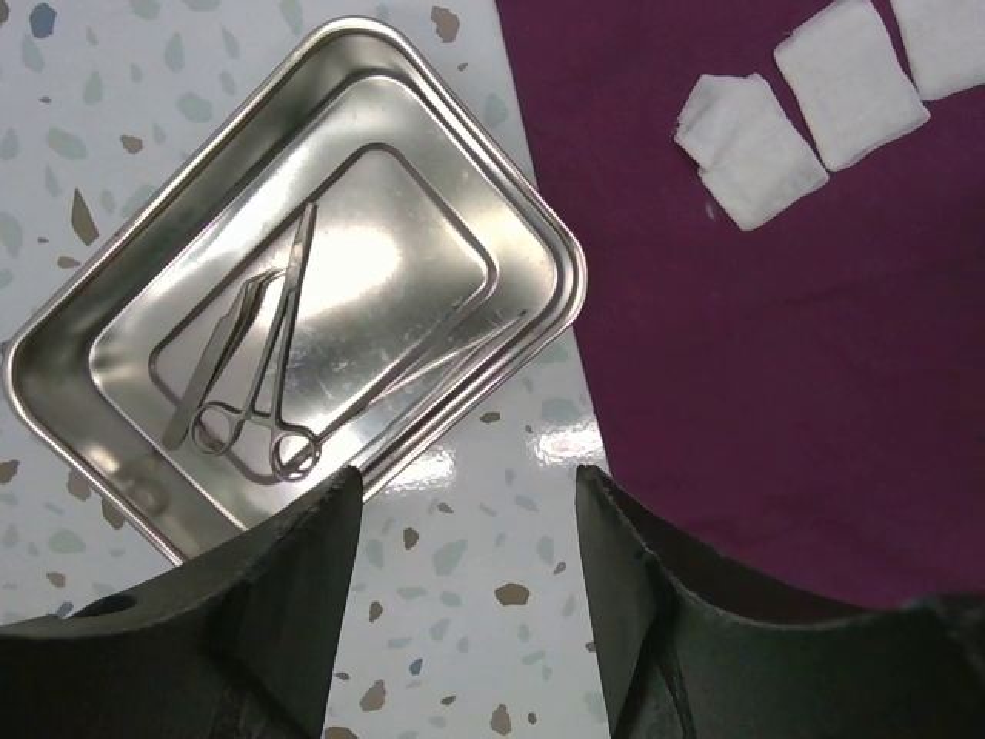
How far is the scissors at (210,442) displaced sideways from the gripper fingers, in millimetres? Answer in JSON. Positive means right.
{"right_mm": -145}
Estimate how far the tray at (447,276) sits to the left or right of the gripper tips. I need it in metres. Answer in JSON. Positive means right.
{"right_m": -0.018}
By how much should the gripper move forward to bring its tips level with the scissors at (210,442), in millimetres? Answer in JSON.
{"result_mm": 103}
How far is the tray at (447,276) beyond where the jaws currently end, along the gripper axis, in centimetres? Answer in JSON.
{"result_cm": 15.4}
